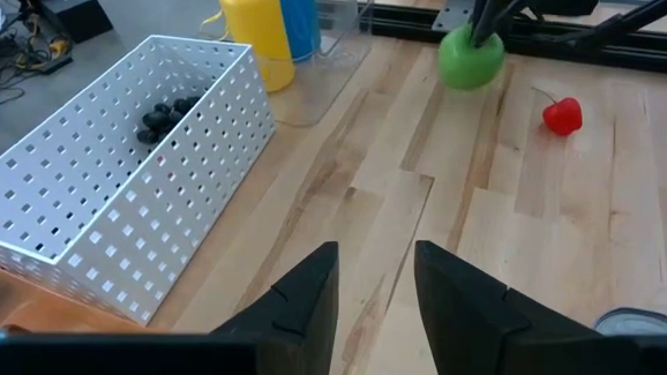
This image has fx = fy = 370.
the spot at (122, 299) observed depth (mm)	312
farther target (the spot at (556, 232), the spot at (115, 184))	spot at (115, 184)
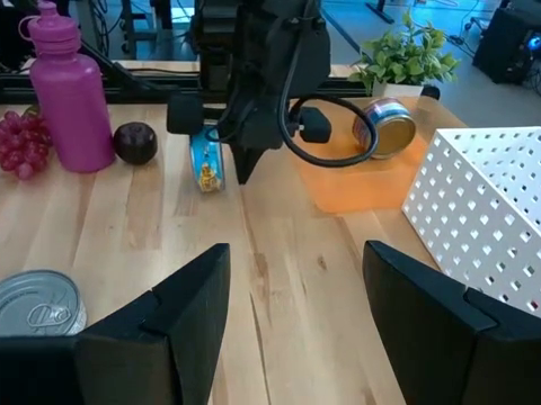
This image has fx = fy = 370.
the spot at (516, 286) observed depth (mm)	310
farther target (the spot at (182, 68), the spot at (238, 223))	spot at (182, 68)
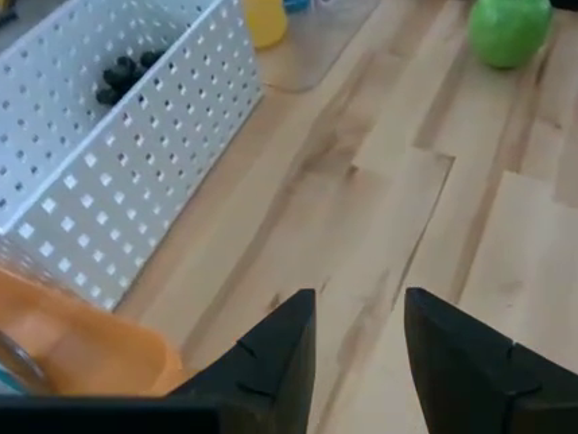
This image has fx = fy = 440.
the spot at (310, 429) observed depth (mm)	281
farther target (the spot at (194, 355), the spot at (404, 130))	spot at (404, 130)
